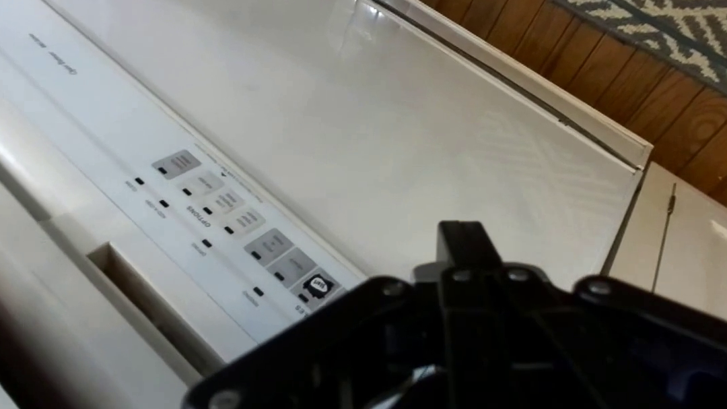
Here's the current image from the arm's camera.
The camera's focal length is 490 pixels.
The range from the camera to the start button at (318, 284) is 27.3 centimeters.
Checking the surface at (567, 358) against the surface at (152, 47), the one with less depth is the surface at (567, 358).
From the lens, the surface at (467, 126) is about 53.5 centimeters away.
